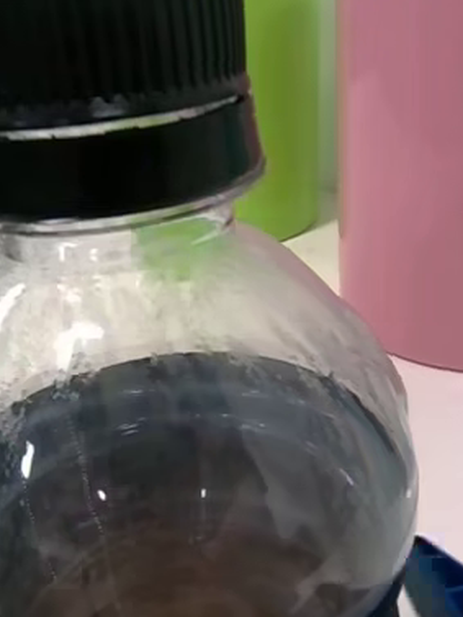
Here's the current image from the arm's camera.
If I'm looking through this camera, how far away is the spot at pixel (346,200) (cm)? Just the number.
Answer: 33.6
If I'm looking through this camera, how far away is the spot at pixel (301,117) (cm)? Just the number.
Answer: 46.6
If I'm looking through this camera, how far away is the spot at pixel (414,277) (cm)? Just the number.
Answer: 30.8
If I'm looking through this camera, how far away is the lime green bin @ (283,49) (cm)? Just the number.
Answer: 43.8
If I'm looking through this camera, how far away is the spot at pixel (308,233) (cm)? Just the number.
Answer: 50.5
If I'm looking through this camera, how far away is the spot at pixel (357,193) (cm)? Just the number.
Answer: 32.2
